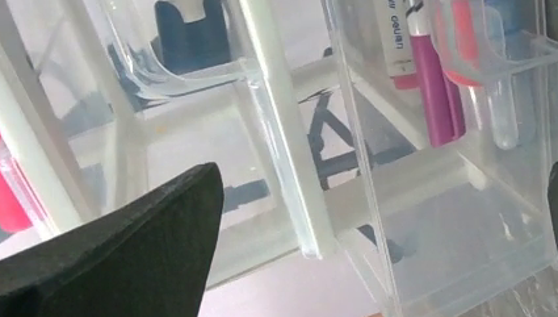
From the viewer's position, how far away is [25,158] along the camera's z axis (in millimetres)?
170

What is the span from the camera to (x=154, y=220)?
4.51 inches

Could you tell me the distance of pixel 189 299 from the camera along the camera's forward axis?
0.438 feet

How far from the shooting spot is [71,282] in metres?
0.09

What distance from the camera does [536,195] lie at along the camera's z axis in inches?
6.07

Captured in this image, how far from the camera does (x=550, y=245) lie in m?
0.17

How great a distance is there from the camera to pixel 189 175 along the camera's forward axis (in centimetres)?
14.0

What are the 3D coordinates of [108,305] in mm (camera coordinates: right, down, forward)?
(-26, 23, 98)

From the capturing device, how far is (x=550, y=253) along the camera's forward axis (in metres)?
0.17

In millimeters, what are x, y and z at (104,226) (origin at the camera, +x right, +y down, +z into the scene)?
(-30, 12, 110)

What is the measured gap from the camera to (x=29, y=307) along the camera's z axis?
8.0 cm

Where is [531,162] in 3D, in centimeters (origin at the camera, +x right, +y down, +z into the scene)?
(6.9, 0.2, 14.7)

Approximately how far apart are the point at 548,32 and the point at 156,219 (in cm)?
10.3
